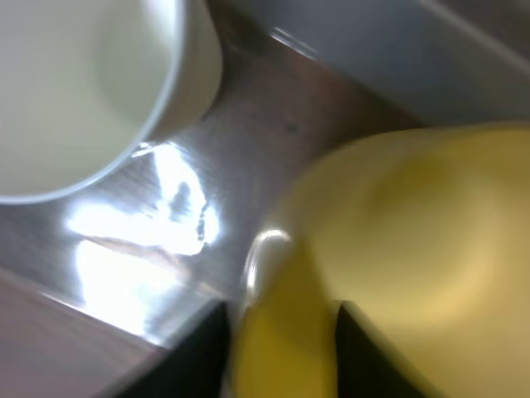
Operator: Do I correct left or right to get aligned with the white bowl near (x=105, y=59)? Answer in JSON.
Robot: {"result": "left"}
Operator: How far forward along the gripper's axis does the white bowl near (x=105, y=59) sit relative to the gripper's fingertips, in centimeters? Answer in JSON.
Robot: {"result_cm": 8.9}
